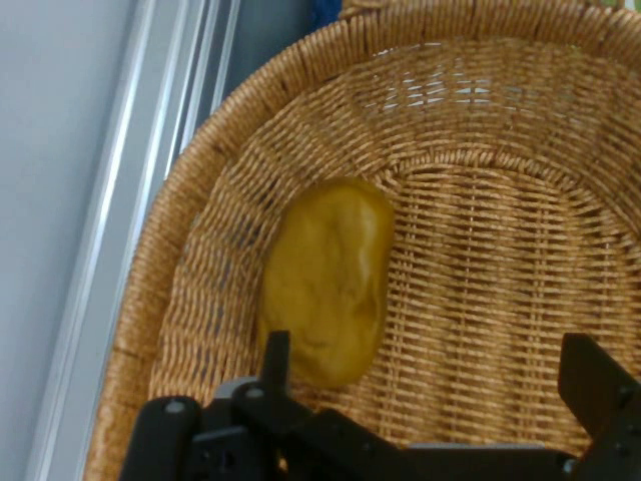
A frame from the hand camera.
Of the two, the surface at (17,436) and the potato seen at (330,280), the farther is the surface at (17,436).
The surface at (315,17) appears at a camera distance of 62cm.
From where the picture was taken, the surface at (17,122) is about 38cm away.
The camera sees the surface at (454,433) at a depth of 28cm.
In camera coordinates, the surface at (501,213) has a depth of 29cm.
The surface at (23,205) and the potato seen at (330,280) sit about 24cm from each other.
